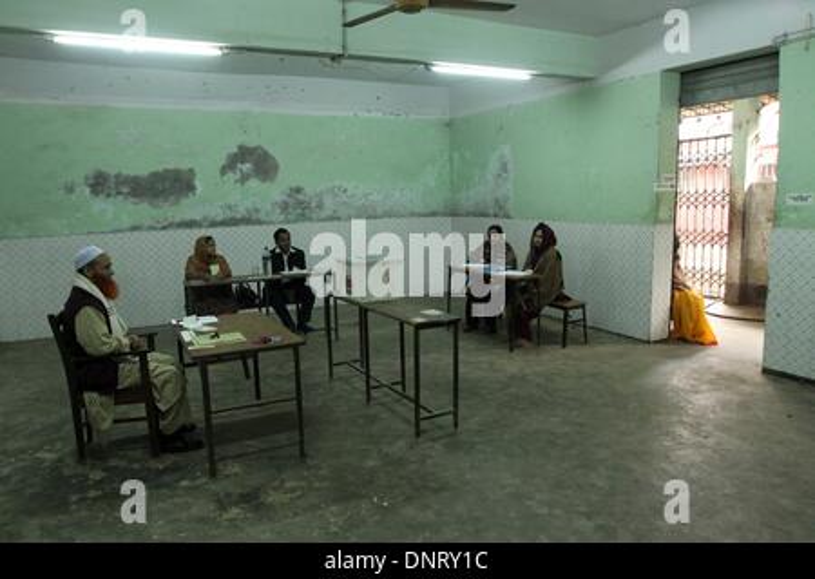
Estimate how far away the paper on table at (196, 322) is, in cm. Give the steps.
Opposite edges: (180, 322), (217, 322)
True size ≈ 25.5 cm
Apparent size = 217 − 180 = 37 px
Focal length ≈ 590 px
Distance from the camera = focal length × true size ÷ apparent size = 590 × 25.5 ÷ 37 = 406.6 cm
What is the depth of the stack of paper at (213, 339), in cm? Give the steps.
Opposite edges: (183, 338), (246, 340)
True size ≈ 38.2 cm
Apparent size = √((246 − 183)² + (340 − 338)²) = 63 px
Distance from the camera = focal length × true size ÷ apparent size = 590 × 38.2 ÷ 63 = 357.7 cm
